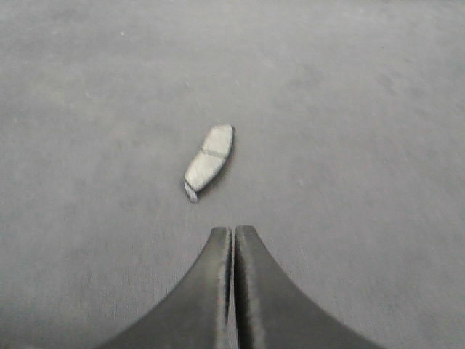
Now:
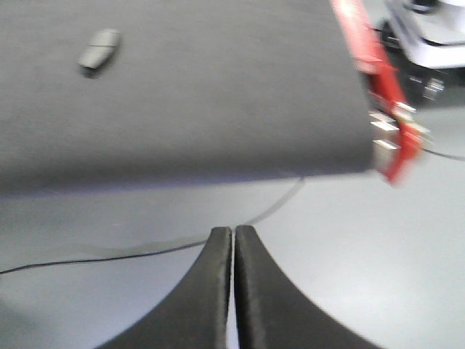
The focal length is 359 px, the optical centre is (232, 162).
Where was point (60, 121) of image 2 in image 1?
[138, 265]
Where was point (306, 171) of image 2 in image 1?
out of view
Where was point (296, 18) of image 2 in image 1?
out of view
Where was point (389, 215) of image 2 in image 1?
out of view
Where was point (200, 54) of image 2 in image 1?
[340, 179]
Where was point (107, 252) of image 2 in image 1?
hidden
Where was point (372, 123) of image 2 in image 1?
out of view
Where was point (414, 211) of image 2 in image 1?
out of view
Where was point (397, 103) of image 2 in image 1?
out of view
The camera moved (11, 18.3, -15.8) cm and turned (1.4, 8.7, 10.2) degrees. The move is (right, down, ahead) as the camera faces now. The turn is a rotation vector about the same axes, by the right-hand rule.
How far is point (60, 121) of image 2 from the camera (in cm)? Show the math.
Match in image 1: (138, 265)
Lens distortion: small
Without the rotation = (138, 265) rotated by (-1.4, -8.7, -10.2) degrees = (98, 301)
Disparity in y = 301 - 121 = 180 px
Pixels from centre = 301 - 162 = 139 px
Depth = (focal length · move down - pixels from centre · move ahead) / disparity = (359 · 18.3 - 139 · (-15.8)) / 180 = (6569.7 - (-2196.2)) / 180 = 8765.9 / 180 = 48.7 cm
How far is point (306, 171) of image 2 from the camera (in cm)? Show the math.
Match in image 1: out of view, so can't triangulate
Depth ≈ 45.0 cm
